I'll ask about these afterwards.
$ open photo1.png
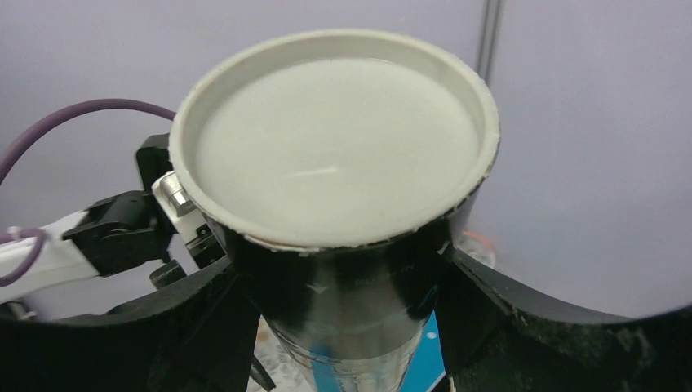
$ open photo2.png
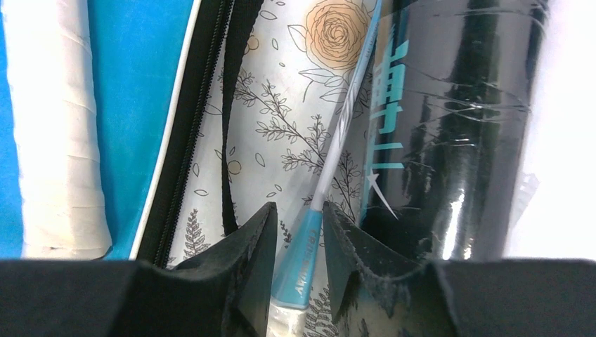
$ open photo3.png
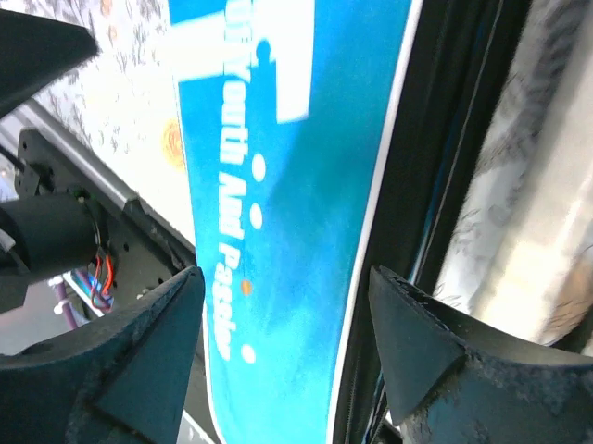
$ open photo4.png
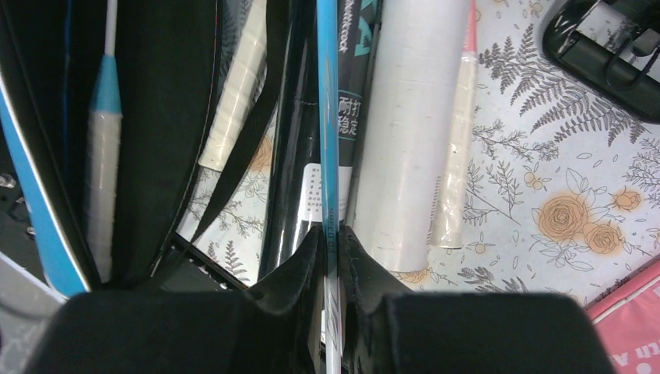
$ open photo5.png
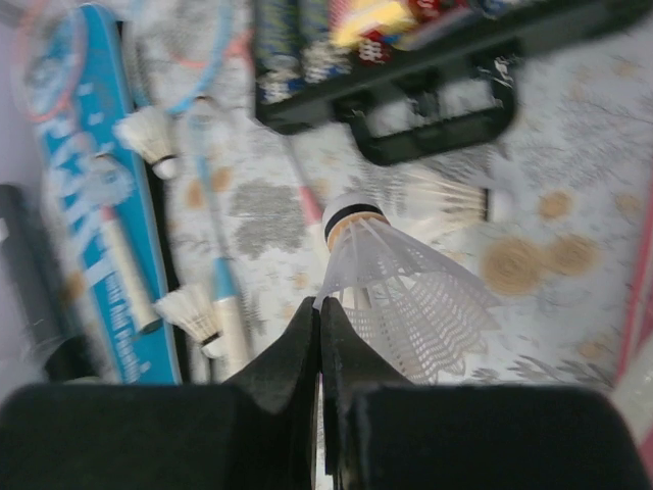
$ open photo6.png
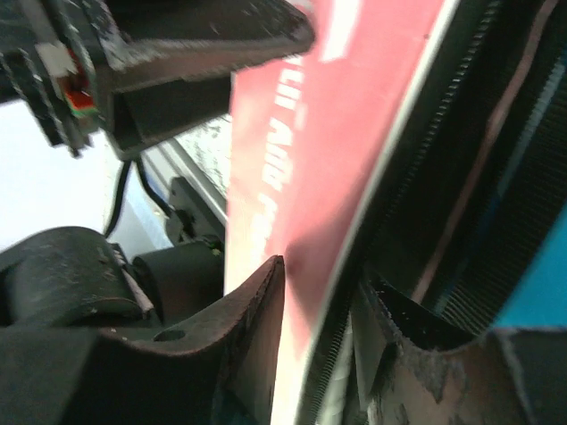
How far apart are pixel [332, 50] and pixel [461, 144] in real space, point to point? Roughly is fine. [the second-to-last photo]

14 centimetres

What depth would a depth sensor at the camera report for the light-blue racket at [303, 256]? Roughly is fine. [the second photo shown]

16 centimetres

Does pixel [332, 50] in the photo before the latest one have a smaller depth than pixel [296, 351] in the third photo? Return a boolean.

false

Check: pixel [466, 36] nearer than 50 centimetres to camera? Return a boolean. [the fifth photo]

true

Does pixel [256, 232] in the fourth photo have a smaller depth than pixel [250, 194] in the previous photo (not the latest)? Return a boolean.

true

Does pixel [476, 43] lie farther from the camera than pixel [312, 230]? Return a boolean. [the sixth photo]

false

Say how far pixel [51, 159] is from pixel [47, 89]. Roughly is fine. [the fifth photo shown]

13 centimetres

